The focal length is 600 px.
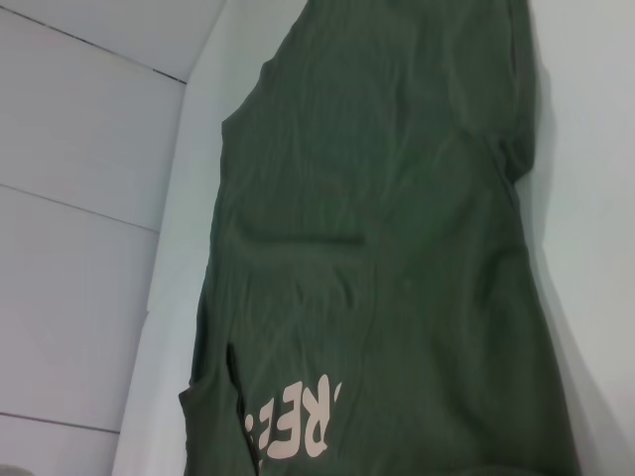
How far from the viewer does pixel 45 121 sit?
1.174 m

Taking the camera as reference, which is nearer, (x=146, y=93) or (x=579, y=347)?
(x=579, y=347)

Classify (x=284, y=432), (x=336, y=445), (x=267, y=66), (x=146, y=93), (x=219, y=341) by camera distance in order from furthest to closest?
(x=146, y=93) > (x=267, y=66) > (x=219, y=341) > (x=284, y=432) > (x=336, y=445)

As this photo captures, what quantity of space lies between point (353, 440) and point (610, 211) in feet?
0.628

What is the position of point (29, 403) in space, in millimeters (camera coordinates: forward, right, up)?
(944, -456, -252)

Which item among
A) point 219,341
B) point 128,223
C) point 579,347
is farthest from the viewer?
point 128,223

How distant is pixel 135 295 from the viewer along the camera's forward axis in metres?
1.108

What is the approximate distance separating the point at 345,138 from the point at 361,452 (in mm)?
252

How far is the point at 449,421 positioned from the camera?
280 mm

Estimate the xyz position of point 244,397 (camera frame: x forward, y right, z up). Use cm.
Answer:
(52.5, -6.8, -13.6)

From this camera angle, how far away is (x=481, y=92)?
0.337 metres

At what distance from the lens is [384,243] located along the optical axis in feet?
1.249

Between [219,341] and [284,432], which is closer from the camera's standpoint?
[284,432]

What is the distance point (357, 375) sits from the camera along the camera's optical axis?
367mm

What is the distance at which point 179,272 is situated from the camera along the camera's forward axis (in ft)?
3.022

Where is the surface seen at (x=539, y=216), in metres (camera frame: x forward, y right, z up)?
(0.287, 0.103, 0.012)

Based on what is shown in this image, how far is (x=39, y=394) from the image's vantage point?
0.956 meters

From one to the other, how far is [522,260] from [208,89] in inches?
36.98

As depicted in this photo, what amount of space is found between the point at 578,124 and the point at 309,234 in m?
0.257

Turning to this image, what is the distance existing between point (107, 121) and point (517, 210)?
111.5 centimetres

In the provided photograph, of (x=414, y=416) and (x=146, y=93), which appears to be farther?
(x=146, y=93)

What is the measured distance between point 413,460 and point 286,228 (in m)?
0.290

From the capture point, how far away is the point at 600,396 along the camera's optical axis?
234mm
